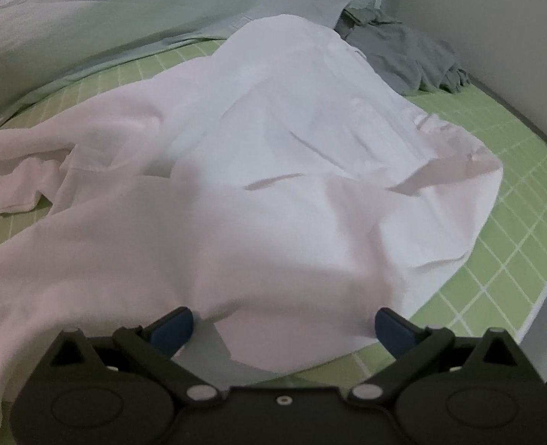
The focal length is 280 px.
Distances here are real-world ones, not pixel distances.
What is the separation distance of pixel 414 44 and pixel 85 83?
2.010 ft

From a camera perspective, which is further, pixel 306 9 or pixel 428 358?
pixel 306 9

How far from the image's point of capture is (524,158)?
0.955 ft

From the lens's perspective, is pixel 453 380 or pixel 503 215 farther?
pixel 503 215

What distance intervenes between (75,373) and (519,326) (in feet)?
0.91

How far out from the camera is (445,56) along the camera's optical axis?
0.39 meters

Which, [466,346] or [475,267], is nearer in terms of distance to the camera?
[466,346]

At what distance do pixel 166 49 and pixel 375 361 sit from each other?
0.58 metres

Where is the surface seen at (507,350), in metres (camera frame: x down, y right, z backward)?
(0.037, 0.069, -0.055)

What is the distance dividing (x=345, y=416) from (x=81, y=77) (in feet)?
2.08

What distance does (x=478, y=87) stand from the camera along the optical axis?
1.410 feet

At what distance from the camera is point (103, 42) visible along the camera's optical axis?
1.251ft

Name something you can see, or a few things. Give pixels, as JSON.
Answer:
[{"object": "shirt", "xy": [281, 175]}]

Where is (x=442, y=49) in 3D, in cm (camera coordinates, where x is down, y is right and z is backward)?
(-33.4, 31.2, -39.1)

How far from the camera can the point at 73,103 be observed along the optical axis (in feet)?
1.17

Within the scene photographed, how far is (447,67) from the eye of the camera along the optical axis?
0.38 m

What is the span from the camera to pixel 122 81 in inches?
14.93

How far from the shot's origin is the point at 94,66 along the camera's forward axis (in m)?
0.41
